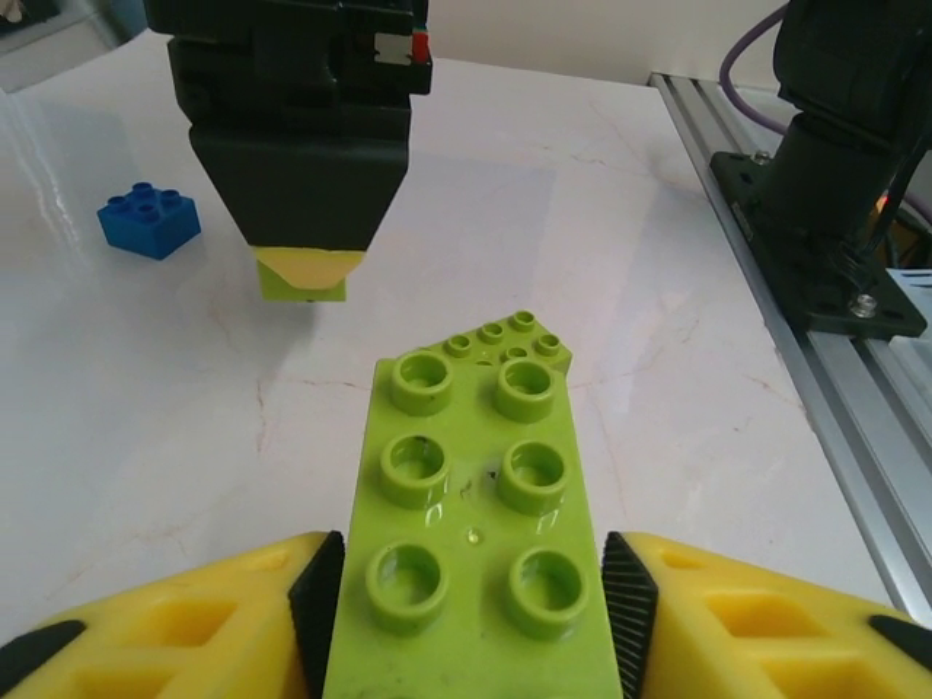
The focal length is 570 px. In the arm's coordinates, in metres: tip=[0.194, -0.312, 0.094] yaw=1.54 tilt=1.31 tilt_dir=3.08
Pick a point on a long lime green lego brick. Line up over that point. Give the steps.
Long lime green lego brick: at (469, 510)
Spot straight below the gripper: (476, 561)
Gap right in the picture ≈ -0.003 m
Gap up in the picture ≈ -0.006 m (as if seen from straight overhead; perspective puts the point's pixel above the landing spot)
Picture right, in the arm's axes = (cos(yaw), sin(yaw)) = (cos(1.54), sin(1.54)) = (0.031, 1.000)
Picture up, in the arm's axes = (-sin(yaw), cos(yaw)) = (-1.000, 0.031)
Move = gap right × picture right + gap up × picture up = -0.003 × (0.031, 1.000) + (-0.006) × (-1.000, 0.031) = (0.006, -0.003) m
Target = tip + move = (0.194, -0.312) + (0.006, -0.003) = (0.200, -0.315) m
Distance to move = √(0.006² + (-0.003)²) = 0.007 m
Already lined up (within 0.02 m)? 0.007 < 0.02, so yes
